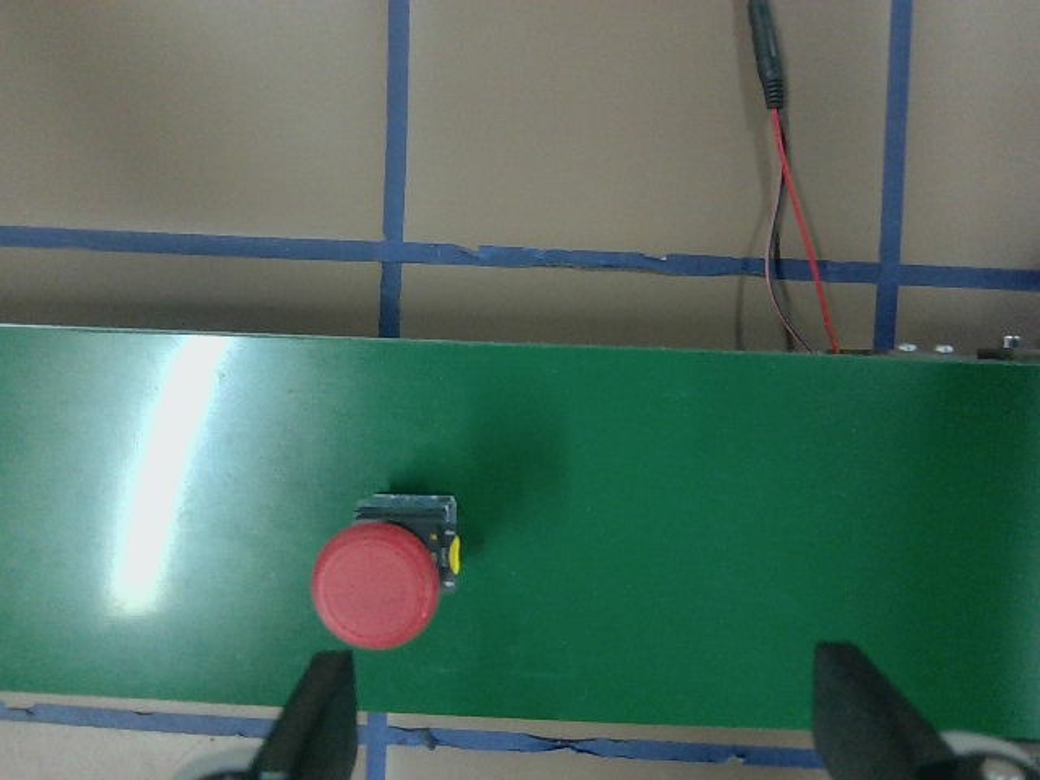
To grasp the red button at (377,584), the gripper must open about 4.1 cm.
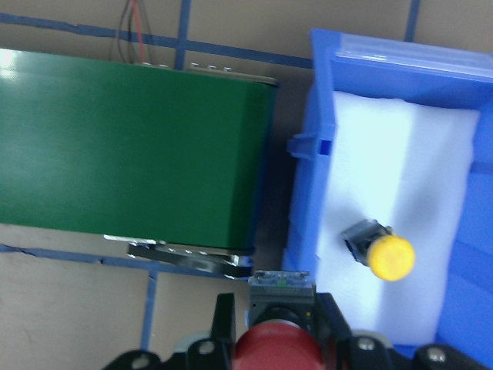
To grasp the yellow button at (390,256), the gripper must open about 4.1 cm.
